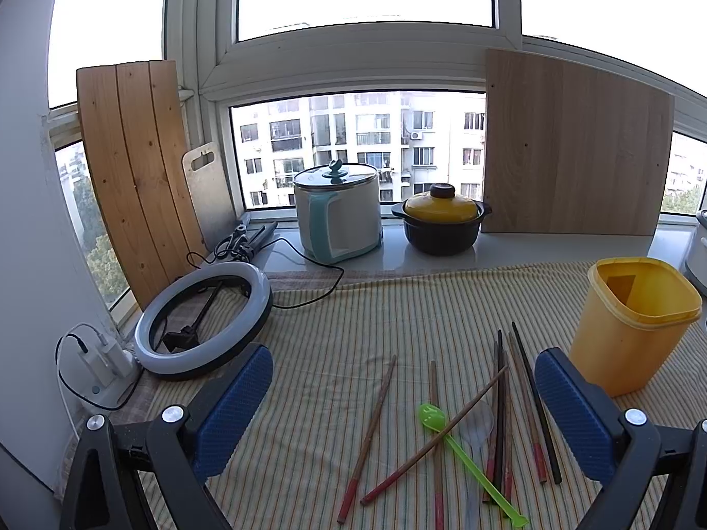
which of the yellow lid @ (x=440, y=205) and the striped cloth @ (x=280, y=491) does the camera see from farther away the yellow lid
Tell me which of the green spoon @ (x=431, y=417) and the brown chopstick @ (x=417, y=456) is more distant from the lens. the green spoon
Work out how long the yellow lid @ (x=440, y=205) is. 5.5 inches
